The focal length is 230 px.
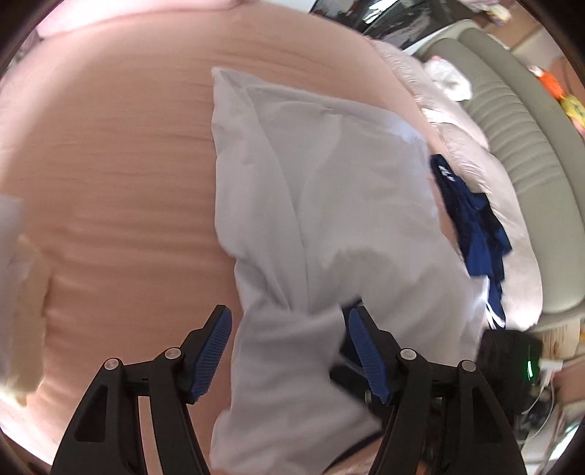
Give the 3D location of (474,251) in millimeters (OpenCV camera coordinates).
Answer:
(309, 6, 283)

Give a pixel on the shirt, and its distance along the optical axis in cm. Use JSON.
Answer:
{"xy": [328, 204], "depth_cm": 21.2}

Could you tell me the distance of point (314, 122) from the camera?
9.64 inches

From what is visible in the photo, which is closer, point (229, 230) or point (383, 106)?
point (229, 230)

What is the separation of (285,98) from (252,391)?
0.310 meters

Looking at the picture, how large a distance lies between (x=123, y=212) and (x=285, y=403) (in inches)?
7.77

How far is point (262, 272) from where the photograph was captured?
0.166 m

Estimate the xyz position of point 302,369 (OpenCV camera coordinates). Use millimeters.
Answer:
(11, 95, 159)

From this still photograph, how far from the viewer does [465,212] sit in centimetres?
30.9

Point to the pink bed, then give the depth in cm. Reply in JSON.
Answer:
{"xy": [110, 164], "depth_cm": 15.0}

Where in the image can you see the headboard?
(523, 146)

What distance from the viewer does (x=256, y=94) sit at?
224mm

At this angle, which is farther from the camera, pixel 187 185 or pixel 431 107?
pixel 431 107

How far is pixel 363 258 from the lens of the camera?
198mm

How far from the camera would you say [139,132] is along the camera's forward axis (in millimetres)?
170

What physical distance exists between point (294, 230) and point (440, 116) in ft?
2.080

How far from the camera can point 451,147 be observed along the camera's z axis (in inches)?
17.35

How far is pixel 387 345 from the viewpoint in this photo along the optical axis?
0.079m

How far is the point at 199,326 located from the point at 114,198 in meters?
0.126

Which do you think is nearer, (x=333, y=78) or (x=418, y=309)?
(x=418, y=309)
